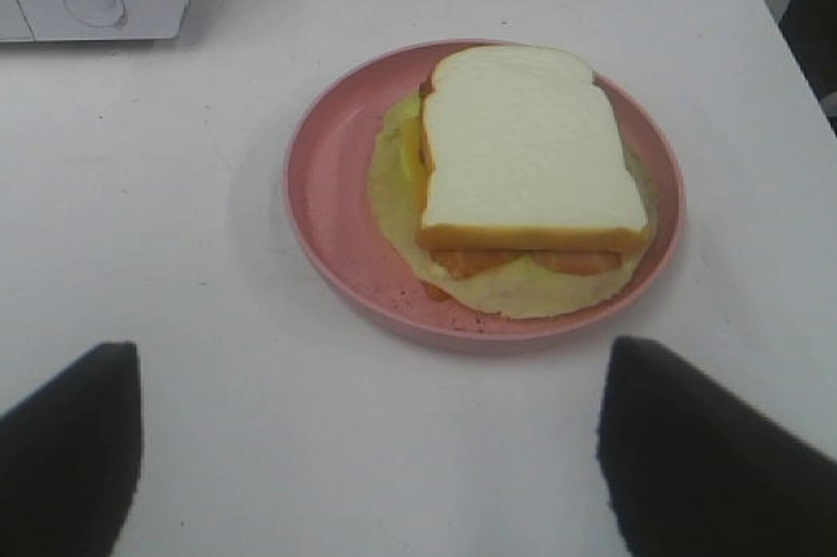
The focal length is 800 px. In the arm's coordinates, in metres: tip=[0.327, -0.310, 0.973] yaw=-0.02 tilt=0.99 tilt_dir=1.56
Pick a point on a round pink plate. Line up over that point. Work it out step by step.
Round pink plate: pixel (325, 205)
Going straight down, the gripper lands: below the image
Offset right in the image ~ -0.022 m
Offset up in the image ~ 0.209 m
Image right, in the arm's axes = (cos(yaw), sin(yaw)) = (cos(-0.02), sin(-0.02)) = (1.000, -0.020)
Image up, in the arm's axes = (-sin(yaw), cos(yaw)) = (0.020, 1.000)
Move = offset right * image right + offset up * image up = -0.022 * (1.000, -0.020) + 0.209 * (0.020, 1.000) = (-0.018, 0.209) m
Goal = tip + move = (0.327, -0.310) + (-0.018, 0.209) = (0.309, -0.101) m
Length of the move = sqrt((-0.018)**2 + 0.209**2) = 0.210 m
Lined up before the move (within 0.02 m)? 0.210 >= 0.02, so no
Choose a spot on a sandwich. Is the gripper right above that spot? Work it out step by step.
Sandwich: pixel (532, 157)
Going straight down, the gripper lands: below the image
Offset right in the image ~ 0.085 m
Offset up in the image ~ 0.205 m
Image right, in the arm's axes = (cos(yaw), sin(yaw)) = (cos(-0.02), sin(-0.02)) = (1.000, -0.020)
Image up, in the arm's axes = (-sin(yaw), cos(yaw)) = (0.020, 1.000)
Move = offset right * image right + offset up * image up = 0.085 * (1.000, -0.020) + 0.205 * (0.020, 1.000) = (0.089, 0.203) m
Goal = tip + move = (0.327, -0.310) + (0.089, 0.203) = (0.416, -0.107) m
Length of the move = sqrt(0.089**2 + 0.203**2) = 0.222 m
Lined up (within 0.02 m)? 0.222 >= 0.02, so no
